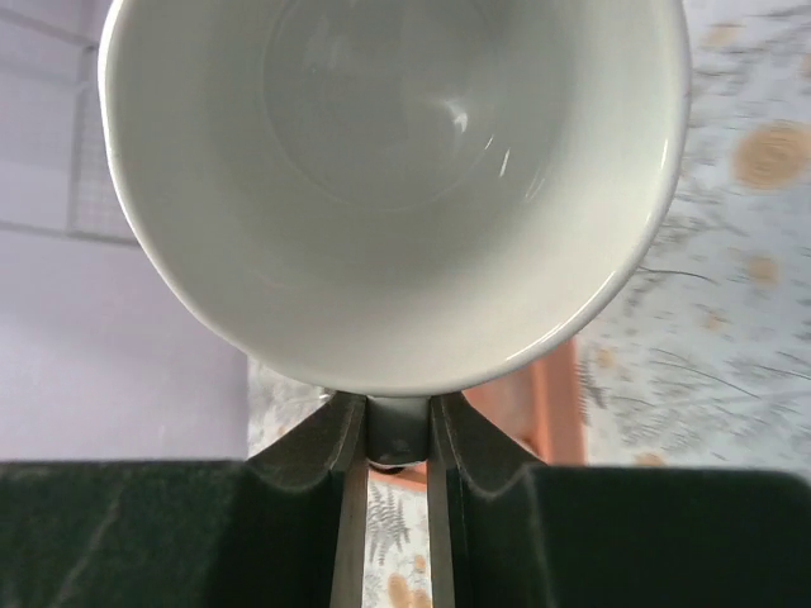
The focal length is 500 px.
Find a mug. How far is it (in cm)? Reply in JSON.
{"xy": [395, 195], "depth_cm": 13.7}
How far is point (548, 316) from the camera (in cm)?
9.2
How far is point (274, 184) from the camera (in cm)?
12.3
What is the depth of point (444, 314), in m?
0.108
